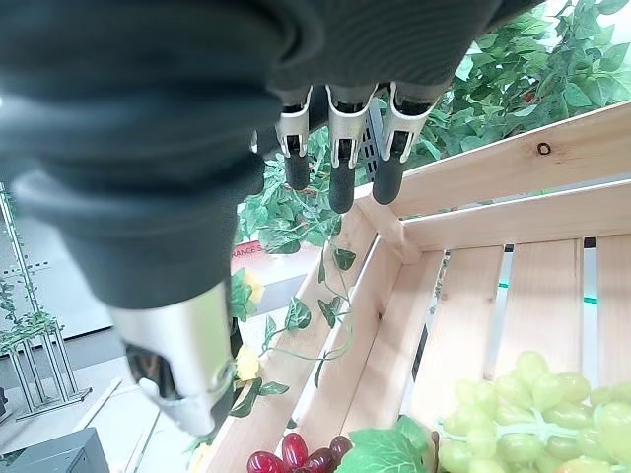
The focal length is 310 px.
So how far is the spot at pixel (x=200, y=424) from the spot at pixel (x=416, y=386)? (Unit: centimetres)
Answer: 26.9 cm
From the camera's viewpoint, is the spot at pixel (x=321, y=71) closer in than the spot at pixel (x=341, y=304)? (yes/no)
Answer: yes
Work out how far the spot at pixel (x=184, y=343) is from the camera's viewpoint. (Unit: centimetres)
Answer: 7.2 cm
